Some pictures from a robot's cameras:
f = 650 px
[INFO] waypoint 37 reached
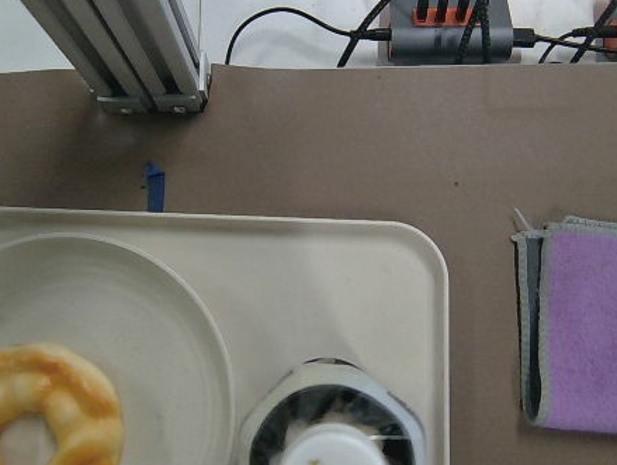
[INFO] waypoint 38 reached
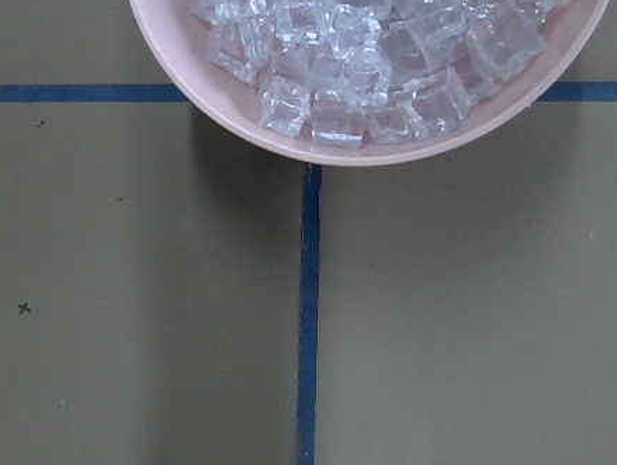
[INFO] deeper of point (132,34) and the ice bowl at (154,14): point (132,34)
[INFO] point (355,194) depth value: 35.7 centimeters
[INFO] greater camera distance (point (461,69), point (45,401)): point (45,401)
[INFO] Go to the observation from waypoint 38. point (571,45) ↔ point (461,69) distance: 5.4 centimeters
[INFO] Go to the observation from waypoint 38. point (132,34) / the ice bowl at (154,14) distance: 10.1 centimeters
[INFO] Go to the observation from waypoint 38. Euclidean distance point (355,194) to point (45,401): 21.5 centimeters
